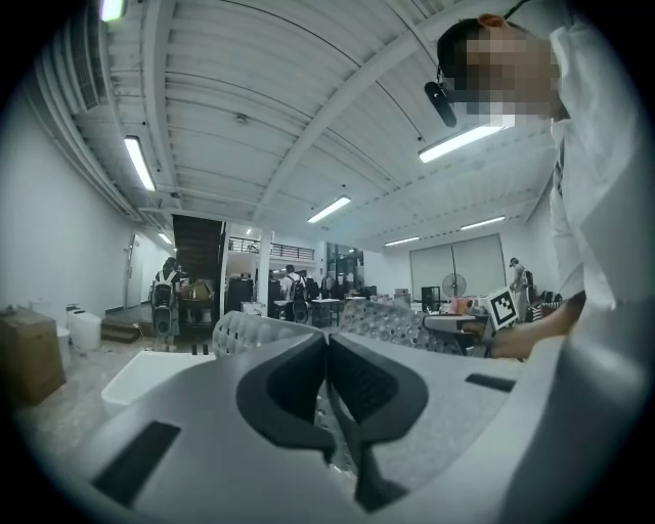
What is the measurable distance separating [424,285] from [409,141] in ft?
17.510

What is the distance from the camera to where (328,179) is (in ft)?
7.913

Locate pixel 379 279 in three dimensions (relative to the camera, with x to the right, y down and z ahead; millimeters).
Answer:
(2347, 957, 6623)

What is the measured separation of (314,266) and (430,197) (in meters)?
5.165

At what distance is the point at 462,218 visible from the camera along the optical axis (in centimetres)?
340.4

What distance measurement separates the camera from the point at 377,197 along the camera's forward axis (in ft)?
9.513

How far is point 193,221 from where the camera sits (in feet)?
9.980

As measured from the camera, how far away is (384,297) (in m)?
6.079

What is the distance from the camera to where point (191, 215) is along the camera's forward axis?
2823 mm

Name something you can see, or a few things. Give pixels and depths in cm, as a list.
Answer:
- mat (394, 319): 29.2 cm

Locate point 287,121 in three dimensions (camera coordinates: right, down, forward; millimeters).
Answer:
(-427, -1500, 1337)

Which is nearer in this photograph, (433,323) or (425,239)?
(433,323)

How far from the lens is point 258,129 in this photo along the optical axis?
1.393 meters

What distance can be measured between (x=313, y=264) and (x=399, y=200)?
15.434ft

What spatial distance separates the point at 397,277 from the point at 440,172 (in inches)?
186.62

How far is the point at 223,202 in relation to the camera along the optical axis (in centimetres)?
283.5

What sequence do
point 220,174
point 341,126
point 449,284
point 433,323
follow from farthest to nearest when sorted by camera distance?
point 449,284
point 220,174
point 341,126
point 433,323
